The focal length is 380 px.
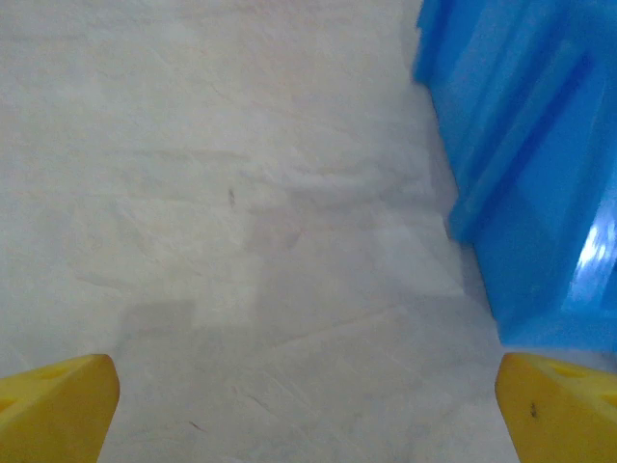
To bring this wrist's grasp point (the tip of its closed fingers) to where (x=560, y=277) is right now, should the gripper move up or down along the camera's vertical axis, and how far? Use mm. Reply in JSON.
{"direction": "up", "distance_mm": 22}

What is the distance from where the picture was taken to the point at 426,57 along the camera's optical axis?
0.250 metres

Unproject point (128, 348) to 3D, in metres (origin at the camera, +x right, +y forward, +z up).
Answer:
(-0.069, 0.149, -0.046)

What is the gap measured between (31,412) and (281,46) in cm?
28.2

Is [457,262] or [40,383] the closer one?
[40,383]

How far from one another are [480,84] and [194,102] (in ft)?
0.549

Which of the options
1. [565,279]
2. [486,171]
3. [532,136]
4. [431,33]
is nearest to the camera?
[565,279]

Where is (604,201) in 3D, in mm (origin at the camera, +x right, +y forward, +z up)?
(76, 95, 8)

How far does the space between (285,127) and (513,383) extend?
186mm

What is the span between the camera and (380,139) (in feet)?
0.756

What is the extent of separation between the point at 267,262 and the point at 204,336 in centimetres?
4.3

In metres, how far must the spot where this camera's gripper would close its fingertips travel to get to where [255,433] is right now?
0.058

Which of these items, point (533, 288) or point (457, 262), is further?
point (457, 262)

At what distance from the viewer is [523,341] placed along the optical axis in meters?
0.134

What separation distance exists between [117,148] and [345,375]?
17.5 centimetres

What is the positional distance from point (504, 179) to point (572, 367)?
84 mm

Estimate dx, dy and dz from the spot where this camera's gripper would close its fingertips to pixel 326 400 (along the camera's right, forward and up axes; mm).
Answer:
(8, 49, -28)

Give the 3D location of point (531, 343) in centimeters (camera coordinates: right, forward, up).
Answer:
(8.2, 13.5, -4.0)

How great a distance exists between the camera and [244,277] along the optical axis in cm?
17.1

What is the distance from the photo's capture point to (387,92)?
10.21 inches

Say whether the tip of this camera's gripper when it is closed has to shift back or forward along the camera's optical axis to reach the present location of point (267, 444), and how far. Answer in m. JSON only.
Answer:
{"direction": "forward", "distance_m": 0.040}

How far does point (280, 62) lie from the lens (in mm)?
274

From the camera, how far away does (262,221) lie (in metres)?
0.190

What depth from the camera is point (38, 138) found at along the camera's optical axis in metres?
0.216

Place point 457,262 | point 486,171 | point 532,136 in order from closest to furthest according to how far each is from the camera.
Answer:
point 532,136 → point 486,171 → point 457,262

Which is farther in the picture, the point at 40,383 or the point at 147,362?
the point at 147,362

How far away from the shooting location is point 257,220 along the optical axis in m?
0.190
